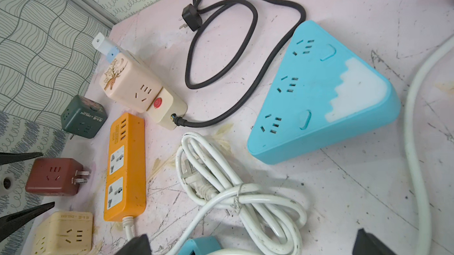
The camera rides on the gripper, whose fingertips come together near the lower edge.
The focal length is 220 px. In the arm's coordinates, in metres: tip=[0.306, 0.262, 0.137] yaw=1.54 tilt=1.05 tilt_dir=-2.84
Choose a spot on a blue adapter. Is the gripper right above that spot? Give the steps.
Blue adapter: pixel (331, 98)
Spot straight below the gripper: (320, 250)
Gap right in the image ≈ 0.037 m
Gap up in the image ≈ 0.105 m
Image right, in the arm's axes = (cos(yaw), sin(yaw)) = (cos(1.54), sin(1.54)) = (0.031, 1.000)
Image up, in the arm's axes = (-sin(yaw), cos(yaw)) = (-1.000, 0.031)
Move = gap right * image right + gap up * image up = 0.037 * (0.031, 1.000) + 0.105 * (-1.000, 0.031) = (-0.104, 0.040) m
Goal = tip + move = (0.306, 0.262) + (-0.104, 0.040) = (0.202, 0.302) m
Length of the move = sqrt((-0.104)^2 + 0.040^2) = 0.111 m
Lined up (within 0.02 m)? 0.111 >= 0.02, so no
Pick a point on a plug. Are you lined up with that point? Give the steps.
Plug: pixel (192, 17)
Spot straight below the gripper: (320, 250)
Gap right in the image ≈ -0.161 m
Gap up in the image ≈ 0.334 m
Image right, in the arm's axes = (cos(yaw), sin(yaw)) = (cos(1.54), sin(1.54)) = (0.031, 1.000)
Image up, in the arm's axes = (-sin(yaw), cos(yaw)) = (-1.000, 0.031)
Move = gap right * image right + gap up * image up = -0.161 * (0.031, 1.000) + 0.334 * (-1.000, 0.031) = (-0.339, -0.151) m
Goal = tip + move = (0.306, 0.262) + (-0.339, -0.151) = (-0.033, 0.111) m
Length of the move = sqrt((-0.339)^2 + (-0.151)^2) = 0.371 m
Lined up (within 0.02 m)? 0.371 >= 0.02, so no
